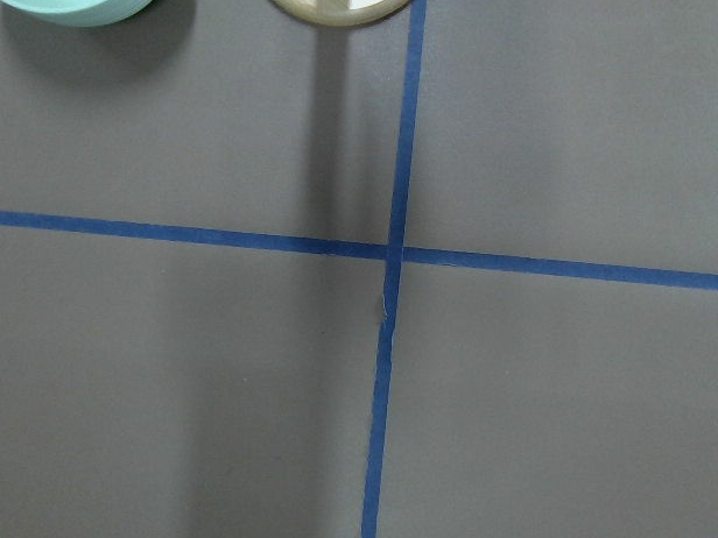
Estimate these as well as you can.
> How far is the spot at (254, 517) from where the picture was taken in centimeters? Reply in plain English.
Judging by eye, the spot at (254, 517) is 34.9 cm from the camera.
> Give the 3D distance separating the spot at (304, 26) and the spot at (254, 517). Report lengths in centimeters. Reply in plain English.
As the crow flies, the spot at (304, 26) to the spot at (254, 517) is 32.6 cm.
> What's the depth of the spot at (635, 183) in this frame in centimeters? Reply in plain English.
In this image, the depth of the spot at (635, 183) is roughly 34.7 cm.
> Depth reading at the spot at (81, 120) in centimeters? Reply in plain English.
The image puts the spot at (81, 120) at a depth of 36.6 cm.
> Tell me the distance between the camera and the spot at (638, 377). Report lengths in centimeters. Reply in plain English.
The camera's distance to the spot at (638, 377) comes out to 34.2 cm.
